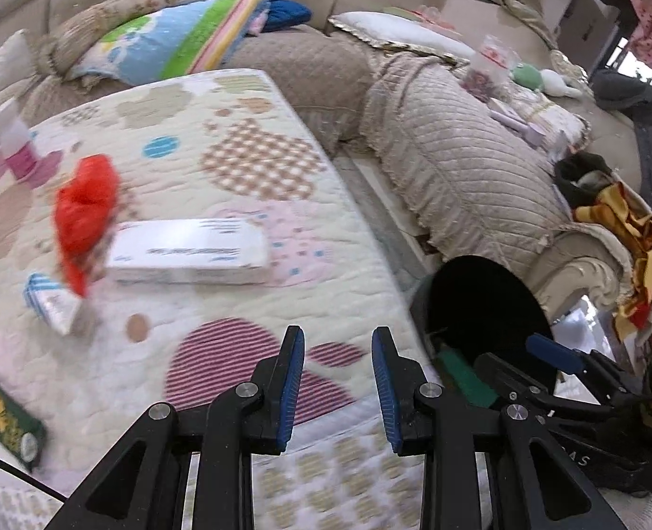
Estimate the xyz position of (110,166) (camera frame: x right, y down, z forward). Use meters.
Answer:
(-0.192, -0.087, 0.198)

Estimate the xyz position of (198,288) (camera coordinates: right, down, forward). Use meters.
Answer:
(-0.093, 0.017, 0.199)

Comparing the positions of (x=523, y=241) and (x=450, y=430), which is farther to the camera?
(x=523, y=241)

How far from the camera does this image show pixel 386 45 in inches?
36.70

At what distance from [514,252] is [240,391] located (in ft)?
2.33

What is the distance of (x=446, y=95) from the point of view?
2.565ft

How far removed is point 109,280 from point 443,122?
888 mm

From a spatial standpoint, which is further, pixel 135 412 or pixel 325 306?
pixel 325 306

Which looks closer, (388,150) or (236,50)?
(236,50)

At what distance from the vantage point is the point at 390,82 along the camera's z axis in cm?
90.8

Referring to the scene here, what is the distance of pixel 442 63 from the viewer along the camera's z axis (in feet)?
3.38

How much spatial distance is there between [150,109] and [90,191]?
8.17 inches

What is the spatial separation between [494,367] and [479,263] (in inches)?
6.99

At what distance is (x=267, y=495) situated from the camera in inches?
5.32

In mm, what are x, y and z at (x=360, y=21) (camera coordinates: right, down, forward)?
(152, -1161, 1029)

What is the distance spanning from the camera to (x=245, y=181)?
0.26 metres

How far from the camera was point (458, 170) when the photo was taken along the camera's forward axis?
2.373 ft

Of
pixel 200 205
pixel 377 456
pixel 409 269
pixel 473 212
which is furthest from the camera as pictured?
pixel 409 269

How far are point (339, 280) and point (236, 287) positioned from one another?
0.259 feet

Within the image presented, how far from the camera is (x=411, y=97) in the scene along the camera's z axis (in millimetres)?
852

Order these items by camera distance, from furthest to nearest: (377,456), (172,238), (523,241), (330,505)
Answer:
(523,241)
(172,238)
(377,456)
(330,505)

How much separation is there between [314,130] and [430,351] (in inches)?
39.66

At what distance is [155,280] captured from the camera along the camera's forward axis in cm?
19.0
